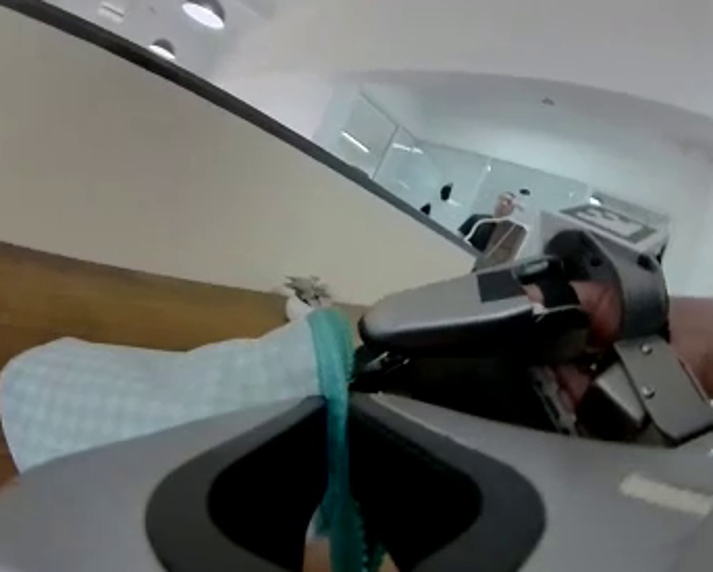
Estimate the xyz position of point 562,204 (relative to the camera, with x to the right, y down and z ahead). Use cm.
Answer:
(241.9, -88.6, 323.5)

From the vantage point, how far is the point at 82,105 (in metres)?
0.239

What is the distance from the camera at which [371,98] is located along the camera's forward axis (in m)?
3.559

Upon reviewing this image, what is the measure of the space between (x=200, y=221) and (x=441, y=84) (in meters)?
2.722

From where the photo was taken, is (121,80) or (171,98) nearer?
(121,80)

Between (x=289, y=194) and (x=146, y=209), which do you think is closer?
(x=146, y=209)

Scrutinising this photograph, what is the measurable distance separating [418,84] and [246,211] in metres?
2.817

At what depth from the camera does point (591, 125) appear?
2701mm

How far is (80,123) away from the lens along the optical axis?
0.812 feet

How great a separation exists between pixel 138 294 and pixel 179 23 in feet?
18.647

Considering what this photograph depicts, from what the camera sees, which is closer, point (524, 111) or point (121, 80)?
point (121, 80)

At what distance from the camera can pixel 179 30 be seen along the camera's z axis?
3510 millimetres

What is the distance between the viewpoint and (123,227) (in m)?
0.340

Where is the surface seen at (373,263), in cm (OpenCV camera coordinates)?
(4.0, -5.4, 74.4)

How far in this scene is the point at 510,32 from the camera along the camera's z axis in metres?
1.703

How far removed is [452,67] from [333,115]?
1.719 meters

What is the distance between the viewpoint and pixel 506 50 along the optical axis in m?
1.739
